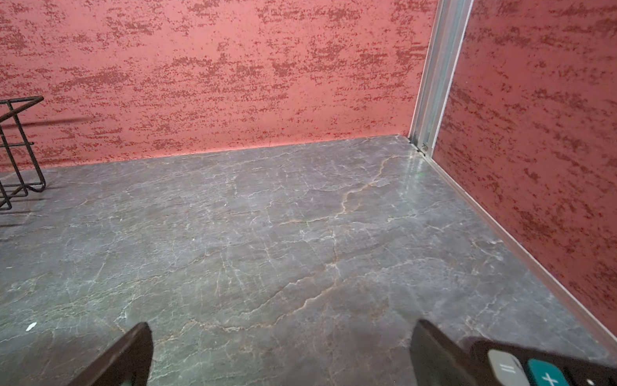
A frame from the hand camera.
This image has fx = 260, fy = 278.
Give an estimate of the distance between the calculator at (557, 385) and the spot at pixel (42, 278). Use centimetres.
Approximately 42.6 centimetres.
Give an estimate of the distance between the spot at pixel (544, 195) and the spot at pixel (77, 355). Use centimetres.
Approximately 47.5 centimetres.
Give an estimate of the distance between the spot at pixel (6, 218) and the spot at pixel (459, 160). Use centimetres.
Approximately 66.1 centimetres.
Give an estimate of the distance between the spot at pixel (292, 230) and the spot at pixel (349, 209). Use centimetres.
Approximately 7.6 centimetres.
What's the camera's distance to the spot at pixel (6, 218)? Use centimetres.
Approximately 30.7 centimetres.
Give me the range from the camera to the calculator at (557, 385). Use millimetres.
Approximately 178 millimetres.
